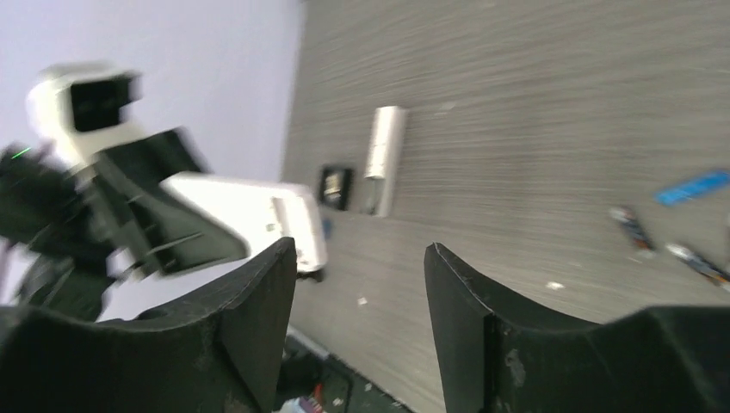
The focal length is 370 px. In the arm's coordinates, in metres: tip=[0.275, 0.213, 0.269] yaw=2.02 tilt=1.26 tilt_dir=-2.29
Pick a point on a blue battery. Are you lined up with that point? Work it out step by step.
Blue battery: at (706, 184)
Where the gripper would land if it went straight down: (599, 266)
Error right in the image ≈ 0.077 m
Error up in the image ≈ 0.055 m
Image right, in the arm's axes = (cos(yaw), sin(yaw)) = (cos(2.02), sin(2.02)) = (-0.434, 0.901)
Image up, in the arm's axes = (-sin(yaw), cos(yaw)) = (-0.901, -0.434)
Move = error right × image right + error up × image up = 0.077 × (-0.434, 0.901) + 0.055 × (-0.901, -0.434) = (-0.083, 0.046) m
Target = tip + move = (0.275, 0.213) + (-0.083, 0.046) = (0.192, 0.259) m
Distance to move = √((-0.083)² + 0.046²) = 0.095 m
Lined up (within 0.02 m)? 0.095 ≥ 0.02, so no
